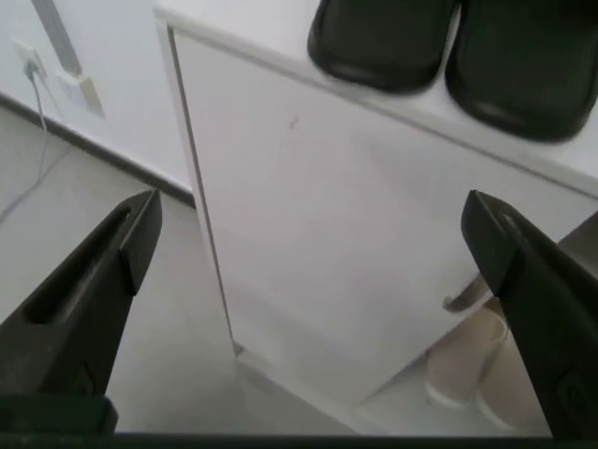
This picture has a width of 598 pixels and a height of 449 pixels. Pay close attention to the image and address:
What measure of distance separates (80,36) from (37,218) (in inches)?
22.77

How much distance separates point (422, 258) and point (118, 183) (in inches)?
44.56

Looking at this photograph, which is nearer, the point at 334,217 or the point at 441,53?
the point at 441,53

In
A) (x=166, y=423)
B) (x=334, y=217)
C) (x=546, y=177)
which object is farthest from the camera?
(x=166, y=423)

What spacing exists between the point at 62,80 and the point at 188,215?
47.1cm

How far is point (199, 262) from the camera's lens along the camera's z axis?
1.128m

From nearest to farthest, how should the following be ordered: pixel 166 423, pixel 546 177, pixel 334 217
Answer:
pixel 546 177
pixel 334 217
pixel 166 423

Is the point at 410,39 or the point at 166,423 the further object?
the point at 166,423

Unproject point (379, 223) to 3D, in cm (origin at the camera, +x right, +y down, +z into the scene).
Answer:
(6.4, -0.1, 33.1)

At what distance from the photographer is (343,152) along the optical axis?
289 mm

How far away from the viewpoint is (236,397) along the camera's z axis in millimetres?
985

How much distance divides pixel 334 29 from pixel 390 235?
0.163m

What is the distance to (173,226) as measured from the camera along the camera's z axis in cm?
118.3

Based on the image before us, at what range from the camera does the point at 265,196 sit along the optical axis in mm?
377

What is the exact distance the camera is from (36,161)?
1.275 m

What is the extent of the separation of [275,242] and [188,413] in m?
0.721

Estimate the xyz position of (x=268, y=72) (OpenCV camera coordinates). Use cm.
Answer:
(-2.0, -9.8, 26.3)

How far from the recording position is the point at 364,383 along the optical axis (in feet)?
2.230

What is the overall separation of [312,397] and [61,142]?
3.647 feet

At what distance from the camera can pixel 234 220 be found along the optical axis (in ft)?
1.449

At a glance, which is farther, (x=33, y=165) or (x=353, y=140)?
(x=33, y=165)

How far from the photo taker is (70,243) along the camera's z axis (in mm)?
1146

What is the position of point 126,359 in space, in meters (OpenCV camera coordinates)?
(-0.431, 0.337, 1.004)
